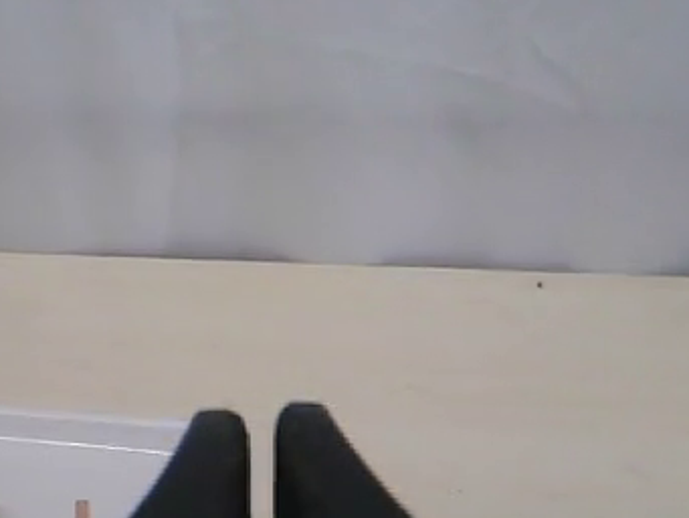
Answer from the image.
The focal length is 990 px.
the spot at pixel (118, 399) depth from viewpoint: 553 millimeters
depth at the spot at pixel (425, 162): 694 millimeters
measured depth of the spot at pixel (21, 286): 680 millimeters
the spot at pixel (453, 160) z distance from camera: 693 millimeters
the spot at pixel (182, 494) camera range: 91 millimeters
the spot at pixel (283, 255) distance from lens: 729 millimeters
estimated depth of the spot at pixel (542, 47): 657 millimeters
